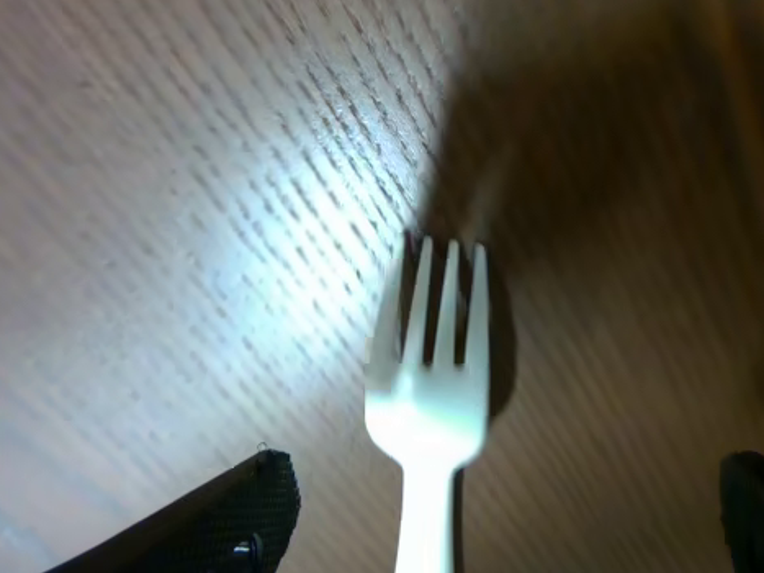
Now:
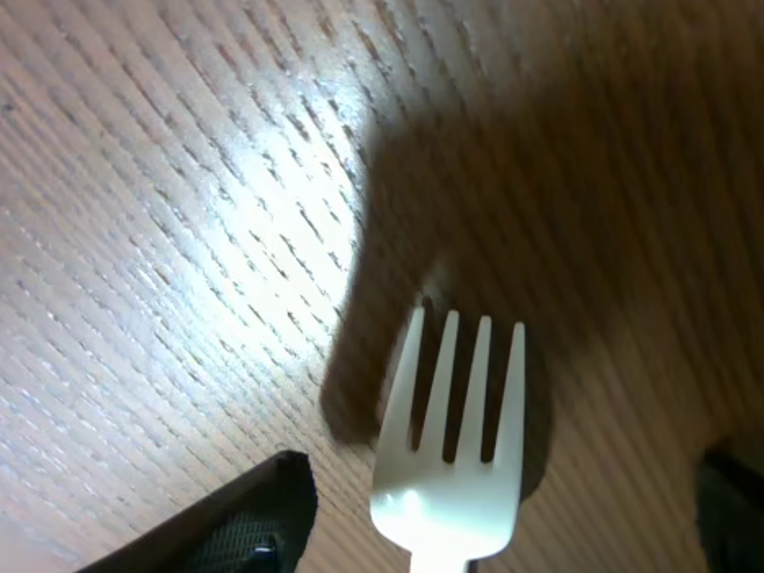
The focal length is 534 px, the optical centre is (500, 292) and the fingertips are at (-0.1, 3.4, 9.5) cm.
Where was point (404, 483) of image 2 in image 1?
[393, 387]
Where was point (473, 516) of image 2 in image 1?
[452, 418]
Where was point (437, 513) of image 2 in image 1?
[421, 413]
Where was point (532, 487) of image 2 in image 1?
[503, 397]
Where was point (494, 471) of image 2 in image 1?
[466, 372]
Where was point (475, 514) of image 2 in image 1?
[453, 416]
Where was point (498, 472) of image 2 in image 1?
[469, 373]
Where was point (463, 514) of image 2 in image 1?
[444, 416]
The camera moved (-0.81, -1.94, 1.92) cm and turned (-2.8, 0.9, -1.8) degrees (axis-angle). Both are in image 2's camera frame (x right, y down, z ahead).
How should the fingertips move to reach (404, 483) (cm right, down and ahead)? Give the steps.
Same point in image 1: (393, 387)
Lens distortion: small
Without the rotation = (393, 387) rotated by (2.8, -0.9, 1.8) degrees = (383, 357)
Parallax in y = 357 - 483 = -126 px
Pixels from centre = 357 - 292 = 65 px
Depth = (focal length × move down - pixels from centre × move ahead) / parallax = (534 × (-1.94) - 65 × 1.92) / (-126) = (-1035.96 - 124.8) / (-126) = -1160.76 / (-126) = 9.2 cm
Right of the camera = (x - centre x) × depth / focal length = (404 - 500) × 9.2 / 534 = -1.7 cm
Down from the camera = (y - centre y) × depth / focal length = (483 - 292) × 9.2 / 534 = 3.3 cm
From the fingertips = (right, down, depth) - fingertips = (-1.7, 3.3, 9.2) - (-0.1, 3.4, 9.5) = (-1.6, -0.1, -0.3) cm
Would closing now pinch that exact spot? yes
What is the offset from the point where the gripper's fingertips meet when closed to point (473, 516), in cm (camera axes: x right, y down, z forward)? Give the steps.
Same point in image 1: (452, 418)
Lens distortion: small
Without the rotation = (452, 418) rotated by (2.8, -0.9, 1.8) degrees = (441, 389)
Parallax in y = 389 - 516 = -127 px
Pixels from centre = 389 - 292 = 97 px
Depth = (focal length × move down - pixels from centre × move ahead) / parallax = (534 × (-1.94) - 97 × 1.92) / (-127) = (-1035.96 - 186.24) / (-127) = -1222.2 / (-127) = 9.6 cm
Right of the camera = (x - centre x) × depth / focal length = (473 - 500) × 9.6 / 534 = -0.5 cm
Down from the camera = (y - centre y) × depth / focal length = (516 - 292) × 9.6 / 534 = 4.0 cm
From the fingertips = (right, down, depth) - fingertips = (-0.5, 4.0, 9.6) - (-0.1, 3.4, 9.5) = (-0.4, 0.6, 0.1) cm
Would closing now pinch that exact spot? yes
